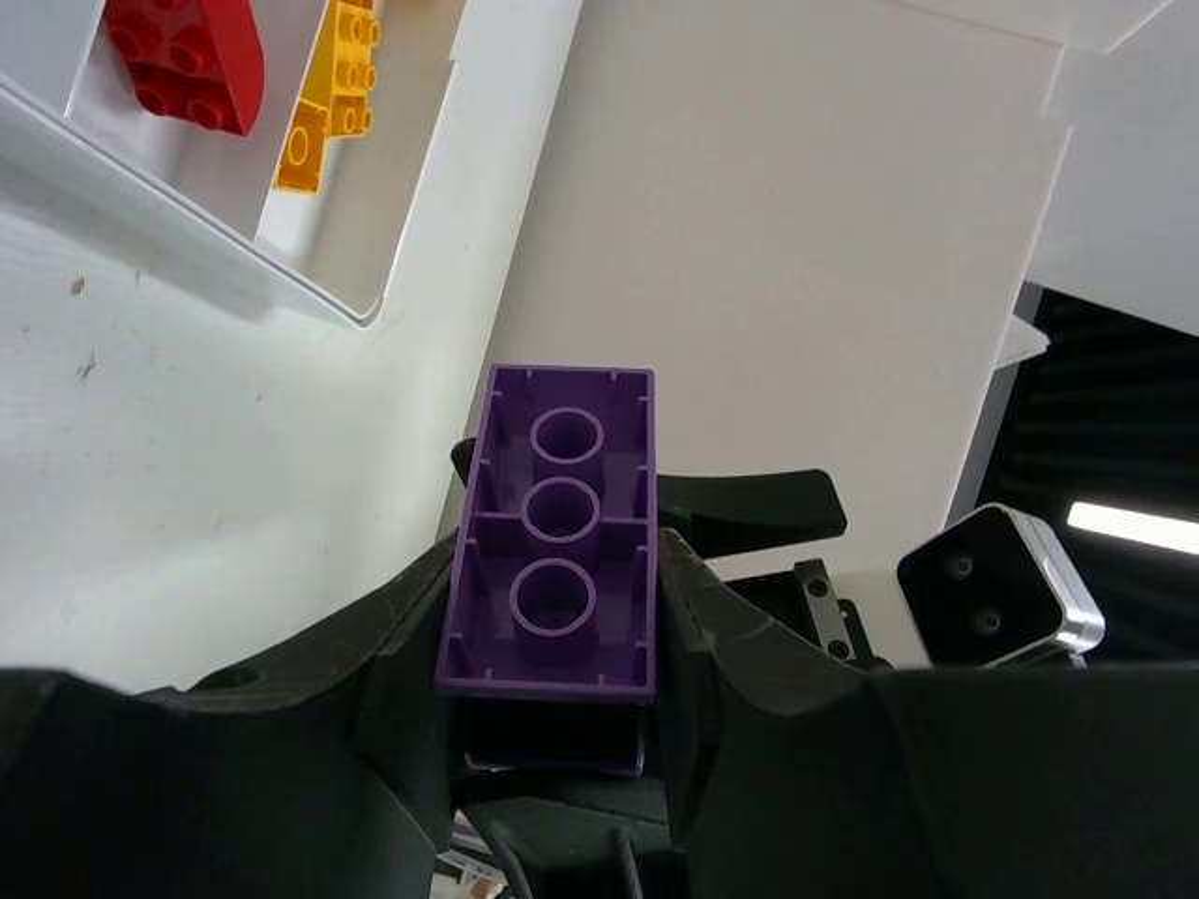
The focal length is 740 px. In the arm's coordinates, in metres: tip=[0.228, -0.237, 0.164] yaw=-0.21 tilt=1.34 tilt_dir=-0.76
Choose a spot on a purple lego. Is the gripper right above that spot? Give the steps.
Purple lego: at (555, 545)
Going straight down, the gripper lands: left of the picture
Gap right in the picture ≈ -0.002 m
Gap up in the picture ≈ 0.030 m
Picture right, in the arm's axes = (cos(yaw), sin(yaw)) = (cos(-0.21), sin(-0.21)) = (0.978, -0.208)
Picture up, in the arm's axes = (-sin(yaw), cos(yaw)) = (0.208, 0.978)
Move = gap right · picture right + gap up · picture up = -0.002 · (0.978, -0.208) + 0.030 · (0.208, 0.978) = (0.004, 0.030) m
Goal = tip + move = (0.228, -0.237) + (0.004, 0.030) = (0.232, -0.207) m
Length of the move = √(0.004² + 0.030²) = 0.030 m
Lined up (within 0.02 m)? 0.030 ≥ 0.02, so no
